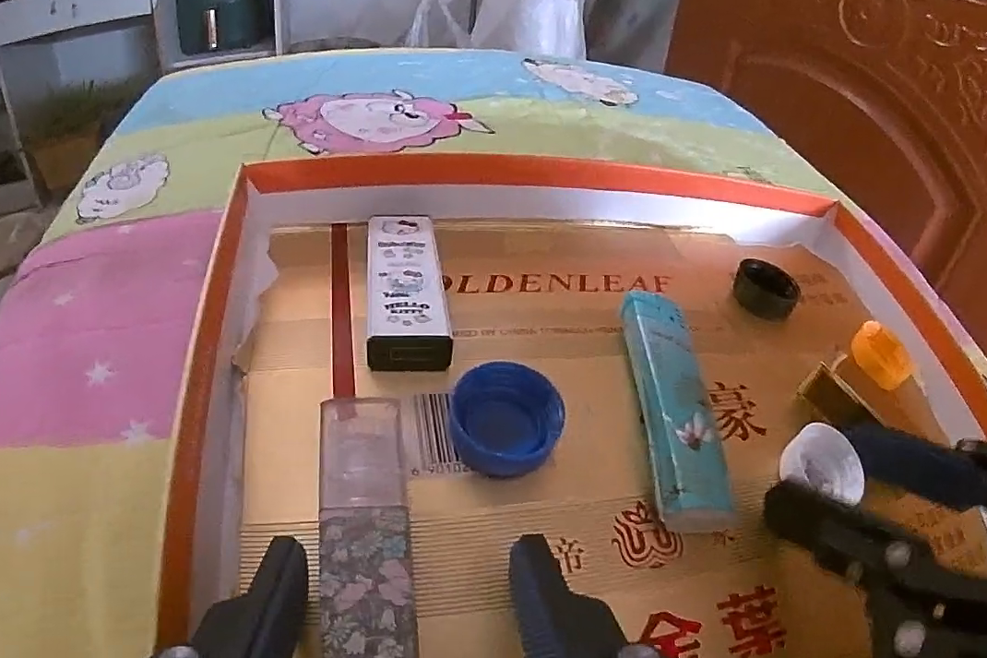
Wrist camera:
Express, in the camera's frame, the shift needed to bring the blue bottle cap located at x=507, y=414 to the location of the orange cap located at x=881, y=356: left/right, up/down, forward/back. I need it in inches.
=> right by 6.7 in, up by 0.9 in and forward by 0.9 in
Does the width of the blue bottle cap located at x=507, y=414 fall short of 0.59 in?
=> no
